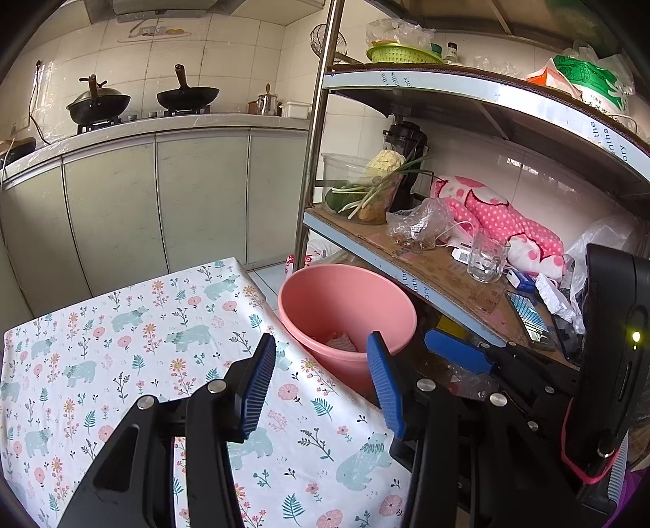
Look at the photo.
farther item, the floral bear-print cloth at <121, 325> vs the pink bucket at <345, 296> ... The pink bucket.
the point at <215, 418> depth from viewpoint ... 0.06 m.
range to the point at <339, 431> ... 0.22 m.
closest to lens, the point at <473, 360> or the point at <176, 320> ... The point at <473, 360>.
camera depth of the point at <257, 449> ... 0.19 m.
